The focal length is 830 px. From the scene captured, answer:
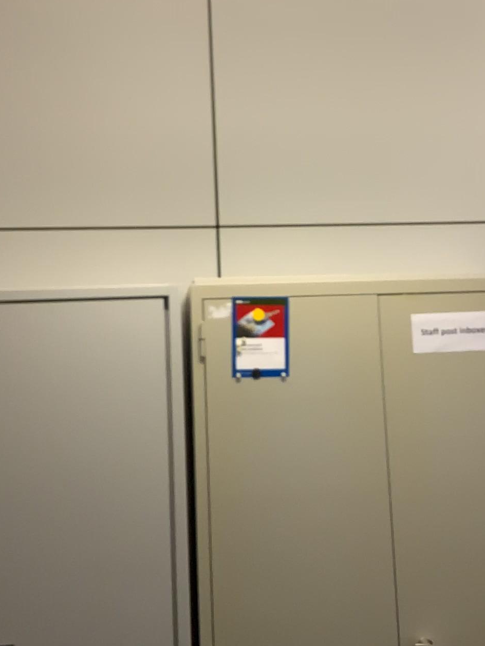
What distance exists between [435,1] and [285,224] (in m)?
0.96

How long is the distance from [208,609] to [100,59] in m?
1.70

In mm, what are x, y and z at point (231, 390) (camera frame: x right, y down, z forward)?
(-27, 171, 2126)

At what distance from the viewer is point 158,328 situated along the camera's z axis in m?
2.10

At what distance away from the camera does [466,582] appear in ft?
7.06

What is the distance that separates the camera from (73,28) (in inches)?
105

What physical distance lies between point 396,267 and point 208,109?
0.80m

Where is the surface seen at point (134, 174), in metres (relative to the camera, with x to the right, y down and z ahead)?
(-0.34, -0.47, 2.64)

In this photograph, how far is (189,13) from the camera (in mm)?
2699

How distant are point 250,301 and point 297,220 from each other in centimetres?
63

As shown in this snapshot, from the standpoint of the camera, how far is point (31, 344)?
2.06 meters

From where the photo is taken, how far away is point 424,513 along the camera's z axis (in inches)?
84.6

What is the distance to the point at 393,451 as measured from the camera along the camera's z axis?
2155 mm

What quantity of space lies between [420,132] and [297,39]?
52 centimetres

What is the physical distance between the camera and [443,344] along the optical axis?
2.19 meters

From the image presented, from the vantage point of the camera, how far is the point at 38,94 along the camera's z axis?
2631 millimetres

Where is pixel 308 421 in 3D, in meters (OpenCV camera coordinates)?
(0.17, 0.25, 2.14)

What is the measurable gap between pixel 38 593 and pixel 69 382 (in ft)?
1.64
